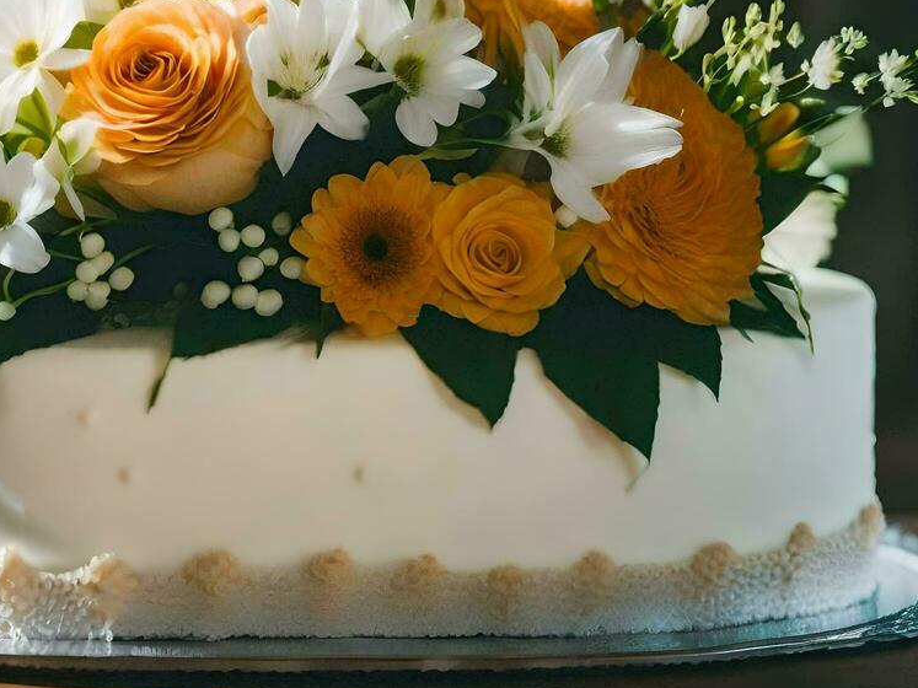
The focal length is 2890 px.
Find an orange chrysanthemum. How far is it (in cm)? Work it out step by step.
Location: (682, 211)
Opposite edges: (678, 312), (686, 74)
Size in pixels = sqrt((686 - 678)^2 + (312 - 74)^2) = 238 px
True size: about 6.7 cm
Depth = focal length * true size / size in pixels = 2890 * 6.7 / 238 = 81.4 cm
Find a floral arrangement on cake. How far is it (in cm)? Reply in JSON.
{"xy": [311, 161], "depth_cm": 81.0}
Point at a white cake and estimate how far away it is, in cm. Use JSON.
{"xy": [345, 494], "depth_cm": 80.0}
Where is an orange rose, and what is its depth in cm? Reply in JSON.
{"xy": [172, 106], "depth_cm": 78.0}
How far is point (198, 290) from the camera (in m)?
0.81
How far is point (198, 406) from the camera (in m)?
0.80
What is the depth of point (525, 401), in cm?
80.2
